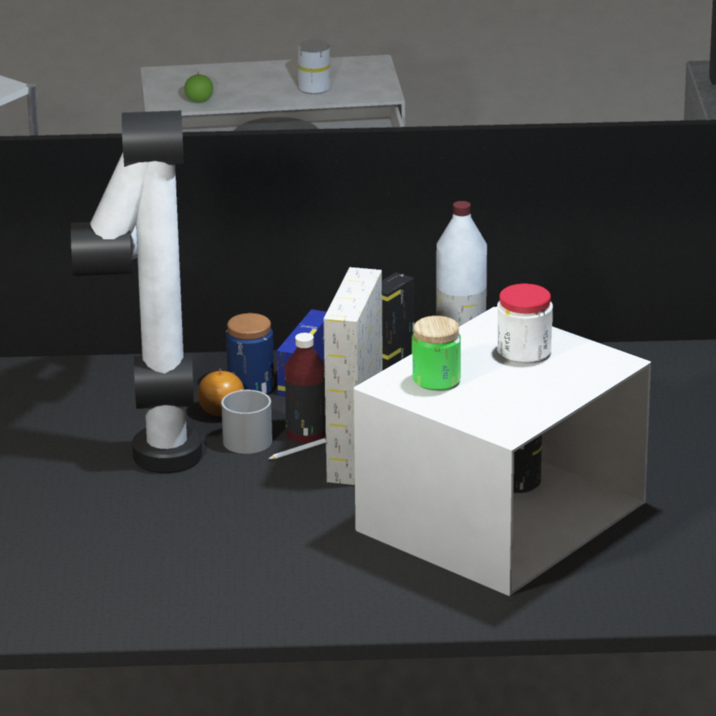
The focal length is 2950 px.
<question>Measure how far pixel <621, 474> and the jar seen at <524, 323> are from each other. No need to be exact. Don't use digits.</question>
<answer>Thirty-four centimetres.</answer>
<question>What's the range from the camera to the bottle seen at <461, 268>? No need to be exact. Don't use digits.</question>
<answer>Five hundred fourteen centimetres.</answer>
<question>How do pixel <465, 166> and the jar seen at <524, 323> compare, which is closer to the camera?</question>
<answer>The jar seen at <524, 323>.</answer>
